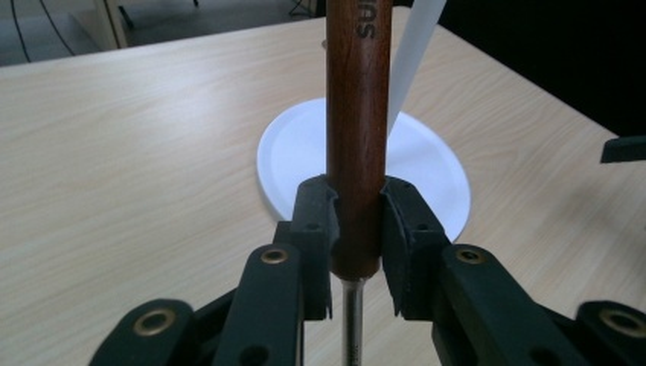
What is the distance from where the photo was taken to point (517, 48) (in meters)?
1.056

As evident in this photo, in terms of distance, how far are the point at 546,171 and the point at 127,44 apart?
1.701m

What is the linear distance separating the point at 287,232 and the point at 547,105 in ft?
1.802

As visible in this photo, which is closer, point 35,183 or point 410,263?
point 410,263

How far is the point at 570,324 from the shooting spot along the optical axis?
0.198 ft

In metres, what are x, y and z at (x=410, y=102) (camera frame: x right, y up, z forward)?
(0.112, 0.103, 0.425)

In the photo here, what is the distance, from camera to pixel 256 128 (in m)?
0.341

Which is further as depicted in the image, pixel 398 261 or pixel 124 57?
pixel 124 57

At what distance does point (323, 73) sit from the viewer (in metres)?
0.431

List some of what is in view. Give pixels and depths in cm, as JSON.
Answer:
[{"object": "dark wooden handle", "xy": [355, 138], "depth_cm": 8.8}]

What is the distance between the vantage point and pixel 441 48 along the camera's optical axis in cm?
54.9

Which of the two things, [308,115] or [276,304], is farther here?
[308,115]

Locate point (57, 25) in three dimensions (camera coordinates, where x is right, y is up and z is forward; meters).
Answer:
(-1.171, 0.696, 1.445)

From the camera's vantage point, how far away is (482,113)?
44.2 centimetres

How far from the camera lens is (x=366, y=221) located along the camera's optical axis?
0.094m

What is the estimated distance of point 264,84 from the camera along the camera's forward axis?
1.289ft

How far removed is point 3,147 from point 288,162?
235mm

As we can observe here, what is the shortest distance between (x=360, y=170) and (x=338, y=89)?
2.2cm
